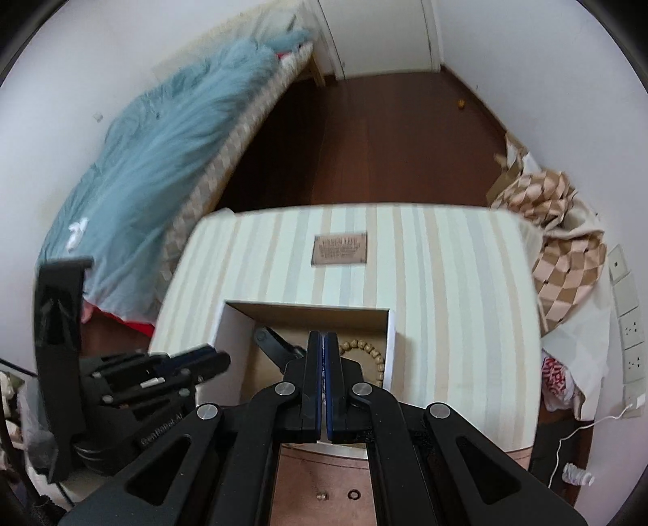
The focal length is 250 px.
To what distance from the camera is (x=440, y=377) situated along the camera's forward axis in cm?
22.4

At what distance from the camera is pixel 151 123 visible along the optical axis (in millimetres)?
1097

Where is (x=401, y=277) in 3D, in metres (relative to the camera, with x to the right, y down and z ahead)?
(0.094, 0.003, 0.288)

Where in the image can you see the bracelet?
[364,352]

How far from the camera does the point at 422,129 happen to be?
1079mm

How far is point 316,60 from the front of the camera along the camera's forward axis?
59.95 inches

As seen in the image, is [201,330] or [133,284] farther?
[133,284]

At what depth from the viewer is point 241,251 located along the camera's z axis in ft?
1.253

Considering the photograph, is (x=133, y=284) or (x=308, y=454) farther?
(x=133, y=284)

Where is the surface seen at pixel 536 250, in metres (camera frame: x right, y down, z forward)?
(0.375, -0.043, 0.315)

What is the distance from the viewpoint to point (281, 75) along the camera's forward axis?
2.988 feet

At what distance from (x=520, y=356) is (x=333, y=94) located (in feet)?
6.549

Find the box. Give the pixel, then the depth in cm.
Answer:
(307, 313), 24.1 cm

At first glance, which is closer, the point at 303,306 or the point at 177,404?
the point at 177,404

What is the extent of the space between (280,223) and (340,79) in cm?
211.5

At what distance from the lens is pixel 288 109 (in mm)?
1584

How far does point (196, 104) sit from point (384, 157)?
2.721 ft

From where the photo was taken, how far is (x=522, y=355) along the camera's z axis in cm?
20.0

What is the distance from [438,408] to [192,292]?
1.317ft
